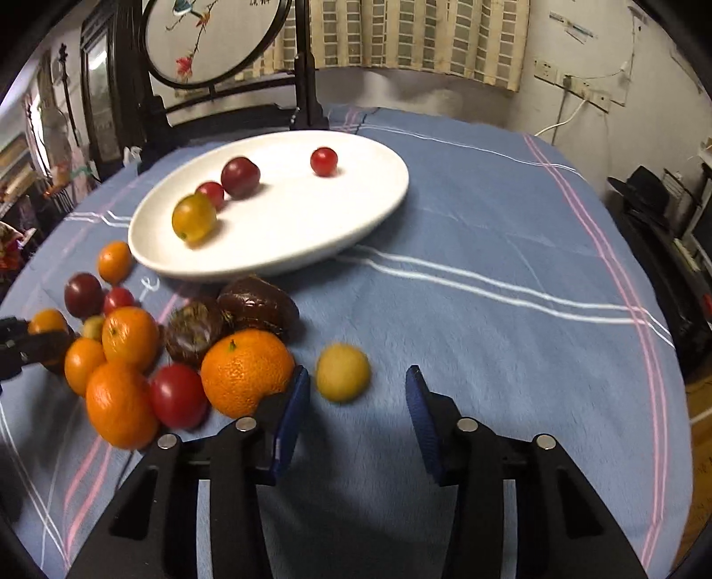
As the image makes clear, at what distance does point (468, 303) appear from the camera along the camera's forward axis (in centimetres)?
16.2

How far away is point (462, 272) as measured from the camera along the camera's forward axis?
0.179 metres

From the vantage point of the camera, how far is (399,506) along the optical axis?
9.2cm

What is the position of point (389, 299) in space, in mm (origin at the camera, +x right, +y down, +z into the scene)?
(19, -2, 165)

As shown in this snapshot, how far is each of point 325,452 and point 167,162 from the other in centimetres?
52.7

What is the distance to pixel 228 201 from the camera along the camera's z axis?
0.768 feet

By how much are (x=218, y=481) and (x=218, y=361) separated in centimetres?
6.3

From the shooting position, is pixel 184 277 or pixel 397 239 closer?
pixel 184 277

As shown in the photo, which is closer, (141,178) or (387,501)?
(387,501)

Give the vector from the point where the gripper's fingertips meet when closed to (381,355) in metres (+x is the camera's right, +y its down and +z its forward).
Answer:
(0.011, -0.009, 0.012)

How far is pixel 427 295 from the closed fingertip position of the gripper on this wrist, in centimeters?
6.9

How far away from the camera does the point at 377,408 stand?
12.3cm

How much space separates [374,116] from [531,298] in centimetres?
45.2

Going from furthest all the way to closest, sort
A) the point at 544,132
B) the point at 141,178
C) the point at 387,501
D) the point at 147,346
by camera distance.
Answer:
the point at 544,132 > the point at 141,178 > the point at 147,346 > the point at 387,501

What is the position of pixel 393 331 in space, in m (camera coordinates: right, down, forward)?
(0.020, 0.016, 0.151)

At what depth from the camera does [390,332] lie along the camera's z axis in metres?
0.150

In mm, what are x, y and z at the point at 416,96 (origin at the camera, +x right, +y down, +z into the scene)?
(218, -761, 784)

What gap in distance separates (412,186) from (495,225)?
0.092 metres

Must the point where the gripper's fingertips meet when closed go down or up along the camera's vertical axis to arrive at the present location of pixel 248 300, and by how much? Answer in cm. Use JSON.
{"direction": "up", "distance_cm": 3.8}

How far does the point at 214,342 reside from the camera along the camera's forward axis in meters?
0.129

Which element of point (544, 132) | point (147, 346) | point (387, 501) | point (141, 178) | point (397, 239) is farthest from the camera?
point (544, 132)

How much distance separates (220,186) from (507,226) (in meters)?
0.265

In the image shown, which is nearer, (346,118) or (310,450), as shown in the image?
(310,450)

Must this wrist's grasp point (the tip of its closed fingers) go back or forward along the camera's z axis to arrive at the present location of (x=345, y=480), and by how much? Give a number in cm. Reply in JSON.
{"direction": "back", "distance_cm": 2.8}

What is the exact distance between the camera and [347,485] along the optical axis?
100mm

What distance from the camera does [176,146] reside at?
1.367ft

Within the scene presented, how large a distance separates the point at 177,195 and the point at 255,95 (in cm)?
104.9
